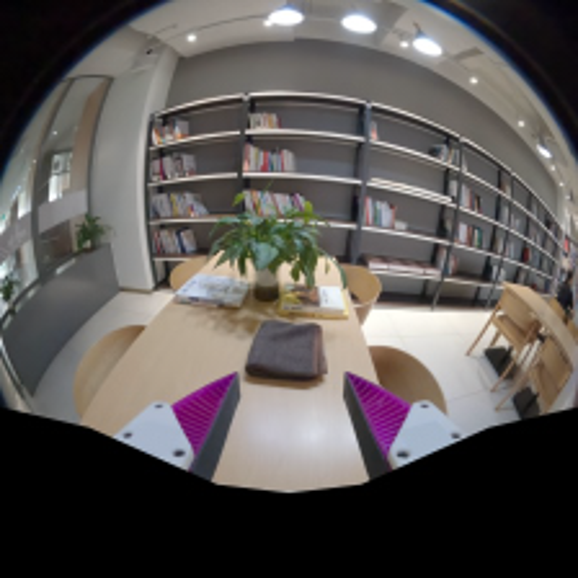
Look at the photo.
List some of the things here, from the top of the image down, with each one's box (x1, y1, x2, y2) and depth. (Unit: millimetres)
1. wooden chair: [170, 255, 206, 292]; 1185 mm
2. wooden chair: [341, 263, 382, 325]; 1153 mm
3. book: [175, 274, 248, 307]; 783 mm
4. book: [279, 284, 348, 320]; 754 mm
5. dark brown folded cloth: [245, 320, 328, 379]; 530 mm
6. wooden chair: [369, 346, 446, 413]; 591 mm

